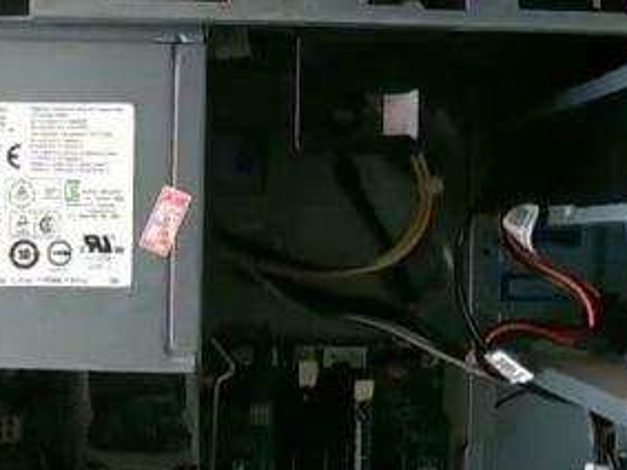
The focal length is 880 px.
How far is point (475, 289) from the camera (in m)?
0.35
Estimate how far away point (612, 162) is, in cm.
23.9
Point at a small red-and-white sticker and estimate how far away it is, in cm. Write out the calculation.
Pixel: (160, 231)
Edges: (153, 251), (177, 191)
Size in the image = √((177 − 153)² + (251 − 191)²) = 65 px
Actual size ≈ 1.5 cm
Distance from the camera = focal length × actual size ÷ size in the image = 880 × 1.5 ÷ 65 = 20.3 cm
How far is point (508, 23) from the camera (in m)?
0.20
